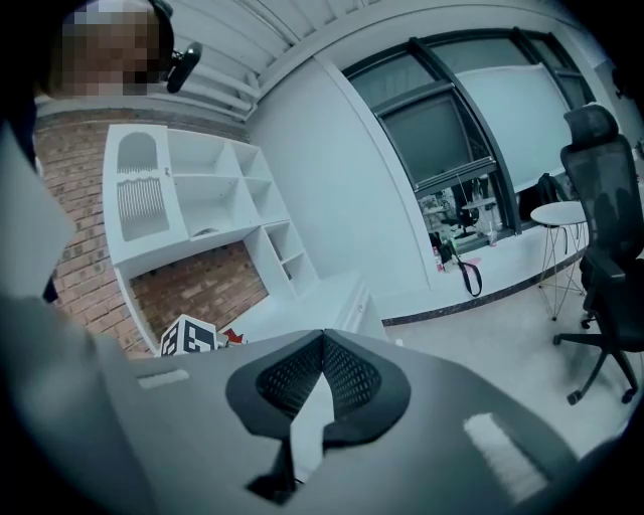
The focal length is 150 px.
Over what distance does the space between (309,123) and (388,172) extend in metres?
0.791

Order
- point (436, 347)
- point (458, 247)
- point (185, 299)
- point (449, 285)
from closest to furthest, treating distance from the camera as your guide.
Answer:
point (185, 299) < point (436, 347) < point (449, 285) < point (458, 247)

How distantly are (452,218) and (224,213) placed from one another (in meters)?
2.306

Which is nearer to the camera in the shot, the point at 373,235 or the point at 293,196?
the point at 373,235

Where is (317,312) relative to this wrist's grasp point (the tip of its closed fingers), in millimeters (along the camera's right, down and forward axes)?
(-24, 194, 531)

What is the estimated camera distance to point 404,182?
0.934m

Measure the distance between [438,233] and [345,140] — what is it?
1236 millimetres

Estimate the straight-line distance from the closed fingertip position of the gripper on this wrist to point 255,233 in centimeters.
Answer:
87.4

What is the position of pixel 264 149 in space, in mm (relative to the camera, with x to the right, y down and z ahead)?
(-604, -1062, 1280)

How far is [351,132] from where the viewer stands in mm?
952

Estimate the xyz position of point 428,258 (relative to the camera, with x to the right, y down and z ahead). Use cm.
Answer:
(77.5, 1.8, 101.2)

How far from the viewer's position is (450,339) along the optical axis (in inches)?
32.82

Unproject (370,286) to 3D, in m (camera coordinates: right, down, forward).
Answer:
(0.397, 0.264, 1.264)

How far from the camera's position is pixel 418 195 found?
3.670ft

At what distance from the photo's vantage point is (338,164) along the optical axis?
3.514ft

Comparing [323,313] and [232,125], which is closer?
[323,313]

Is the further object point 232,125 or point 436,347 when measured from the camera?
point 232,125

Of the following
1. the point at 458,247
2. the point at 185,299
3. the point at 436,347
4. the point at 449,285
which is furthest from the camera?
the point at 458,247

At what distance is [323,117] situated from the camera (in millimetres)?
984

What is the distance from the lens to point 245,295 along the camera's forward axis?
2.970 ft

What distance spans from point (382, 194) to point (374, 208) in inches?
4.64

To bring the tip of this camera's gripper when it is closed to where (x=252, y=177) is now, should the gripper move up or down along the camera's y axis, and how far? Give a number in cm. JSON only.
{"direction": "up", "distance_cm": 54.9}

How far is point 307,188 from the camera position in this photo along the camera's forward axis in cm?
123.1

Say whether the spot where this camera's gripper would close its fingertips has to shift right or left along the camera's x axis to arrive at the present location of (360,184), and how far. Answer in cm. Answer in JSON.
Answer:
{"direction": "right", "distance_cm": 27.6}

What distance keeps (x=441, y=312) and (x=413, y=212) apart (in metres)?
0.868

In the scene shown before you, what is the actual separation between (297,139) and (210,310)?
143.8cm

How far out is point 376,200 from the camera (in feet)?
3.439
